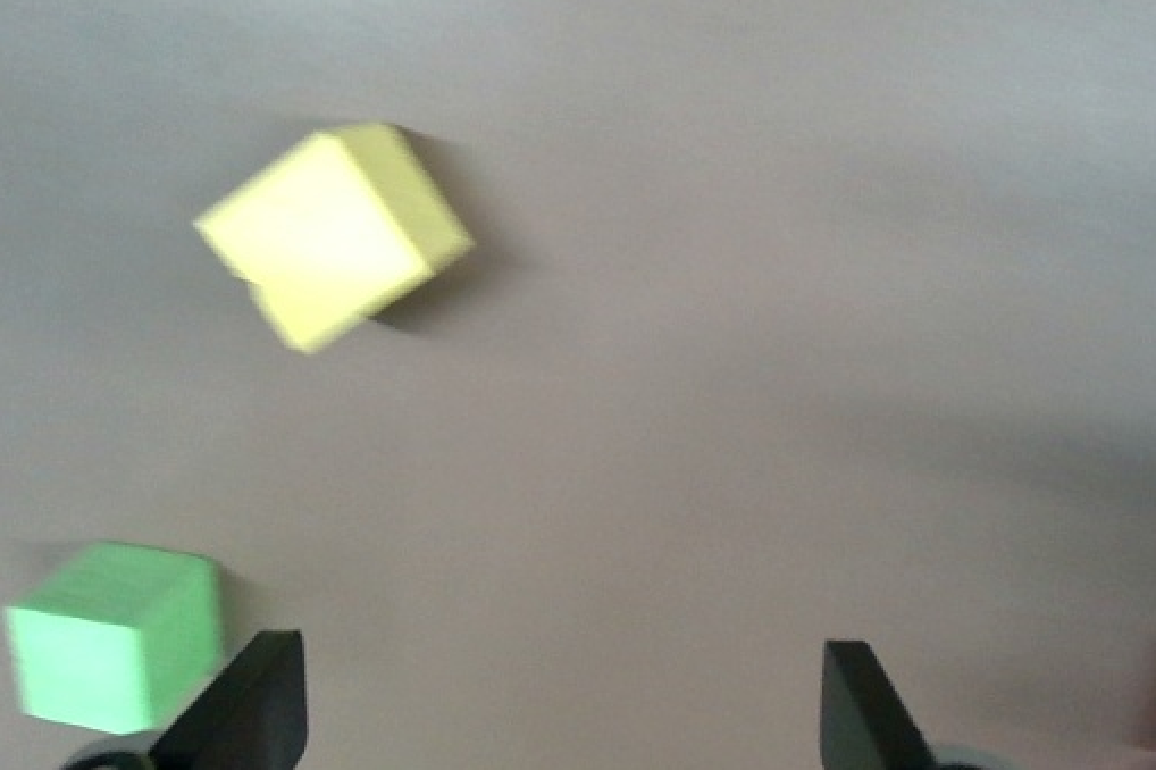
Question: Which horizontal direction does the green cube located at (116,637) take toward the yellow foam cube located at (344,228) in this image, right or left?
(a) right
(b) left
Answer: (a)

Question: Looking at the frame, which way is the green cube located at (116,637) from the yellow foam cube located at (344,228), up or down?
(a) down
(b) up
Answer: (a)

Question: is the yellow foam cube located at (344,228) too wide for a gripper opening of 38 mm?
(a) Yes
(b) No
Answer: (a)

